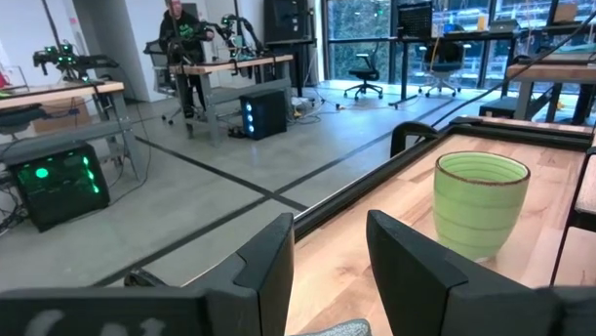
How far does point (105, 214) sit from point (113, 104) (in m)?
0.89

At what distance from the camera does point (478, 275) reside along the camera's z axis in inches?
2.40

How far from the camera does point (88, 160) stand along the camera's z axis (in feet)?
7.52

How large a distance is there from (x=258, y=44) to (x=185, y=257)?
272.4cm

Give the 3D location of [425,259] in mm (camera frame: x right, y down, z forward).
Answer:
(28, 20, 69)

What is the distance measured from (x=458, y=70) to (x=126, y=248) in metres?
4.35

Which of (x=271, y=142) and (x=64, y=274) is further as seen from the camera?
(x=271, y=142)

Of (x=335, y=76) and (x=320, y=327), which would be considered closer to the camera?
(x=320, y=327)

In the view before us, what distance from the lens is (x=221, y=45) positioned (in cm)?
397.0

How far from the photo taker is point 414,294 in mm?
70

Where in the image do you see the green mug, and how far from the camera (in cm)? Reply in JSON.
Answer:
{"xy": [479, 203], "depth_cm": 30.3}

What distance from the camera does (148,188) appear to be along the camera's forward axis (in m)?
2.70

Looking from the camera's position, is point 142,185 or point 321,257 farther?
point 142,185

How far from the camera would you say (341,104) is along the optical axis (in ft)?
16.50

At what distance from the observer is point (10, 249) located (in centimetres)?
198.7

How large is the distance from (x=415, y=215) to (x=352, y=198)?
9.5cm

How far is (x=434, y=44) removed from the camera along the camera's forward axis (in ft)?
13.18

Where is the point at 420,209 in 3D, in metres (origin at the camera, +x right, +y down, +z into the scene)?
(0.180, 0.061, 0.459)
